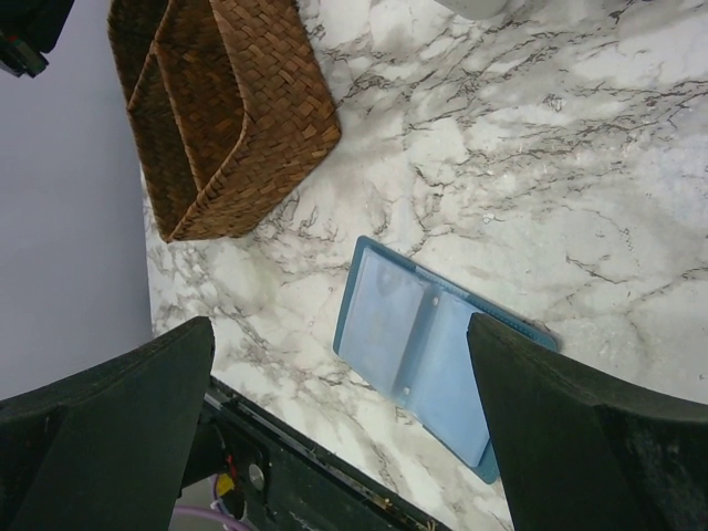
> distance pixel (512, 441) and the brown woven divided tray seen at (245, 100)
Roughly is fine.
25 centimeters
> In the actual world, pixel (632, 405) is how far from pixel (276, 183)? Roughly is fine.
32 centimeters
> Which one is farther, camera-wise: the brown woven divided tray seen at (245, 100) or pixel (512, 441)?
the brown woven divided tray seen at (245, 100)
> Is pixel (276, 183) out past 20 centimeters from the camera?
yes
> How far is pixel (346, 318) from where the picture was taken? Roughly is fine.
34 centimeters
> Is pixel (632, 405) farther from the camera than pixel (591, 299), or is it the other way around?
pixel (591, 299)
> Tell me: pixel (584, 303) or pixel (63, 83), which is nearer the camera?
pixel (584, 303)
